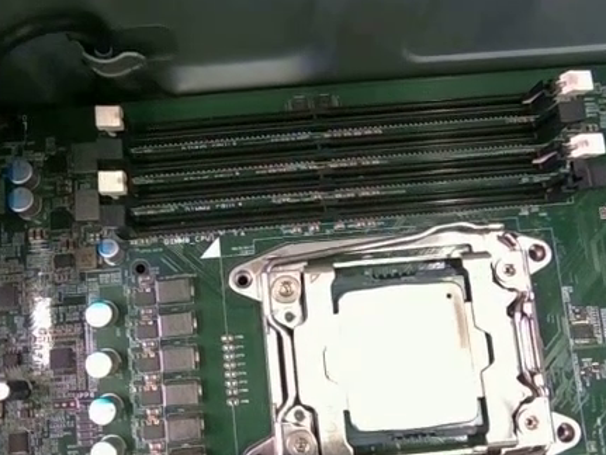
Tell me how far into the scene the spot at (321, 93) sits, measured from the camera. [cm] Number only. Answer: 18.9
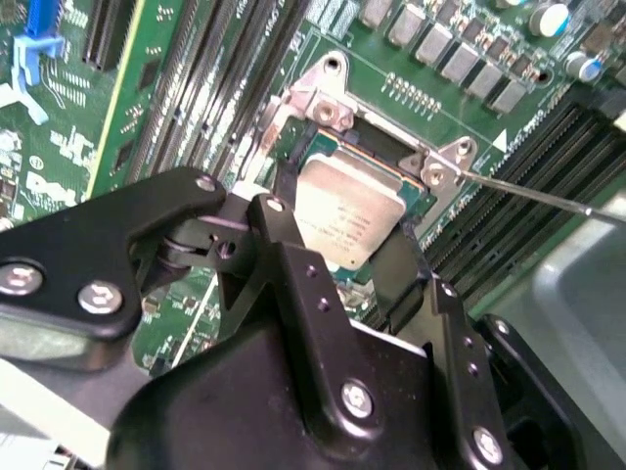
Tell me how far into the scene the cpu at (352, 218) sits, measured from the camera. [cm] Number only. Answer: 14.6
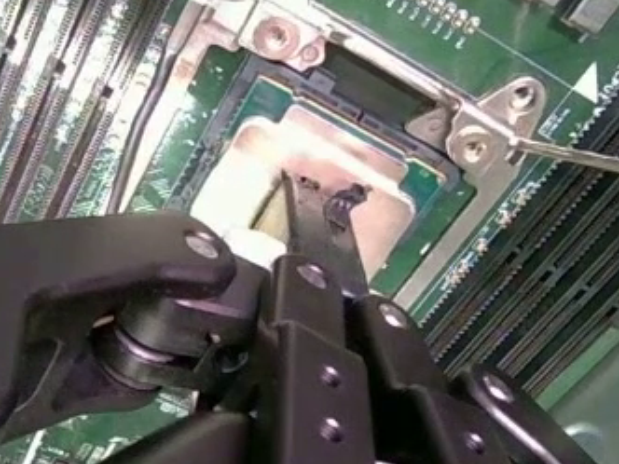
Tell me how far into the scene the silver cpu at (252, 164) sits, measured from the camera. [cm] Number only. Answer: 15.3
